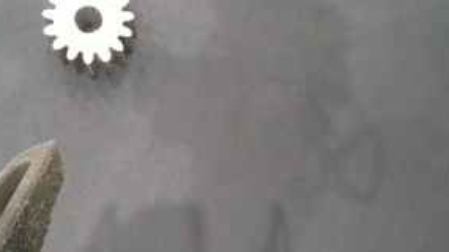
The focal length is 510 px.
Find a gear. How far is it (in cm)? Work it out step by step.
Location: (90, 19)
Endpoints: (44, 30), (132, 22)
Size in the image = √((132 - 44)² + (30 - 22)²) = 88 px
Actual size ≈ 4.9 cm
Distance = focal length × actual size / size in the image = 510 × 4.9 / 88 = 28.4 cm
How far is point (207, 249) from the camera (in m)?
0.32
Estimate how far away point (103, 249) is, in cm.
31.4
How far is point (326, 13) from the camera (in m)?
0.33
